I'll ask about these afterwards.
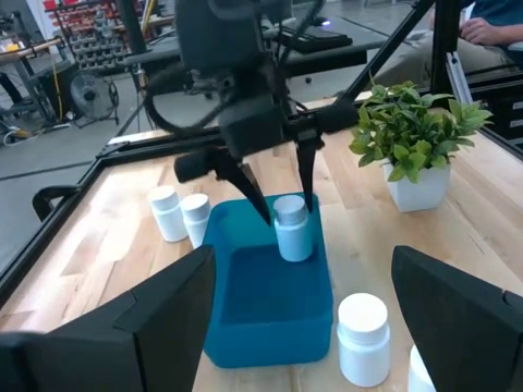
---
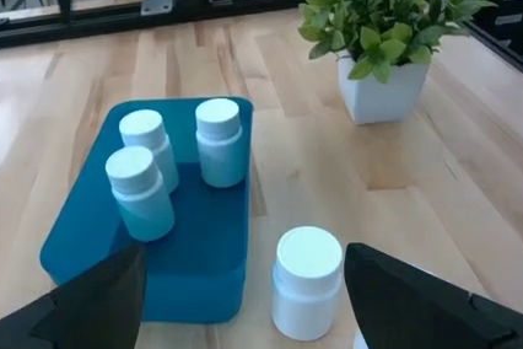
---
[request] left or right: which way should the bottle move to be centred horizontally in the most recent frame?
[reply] Right
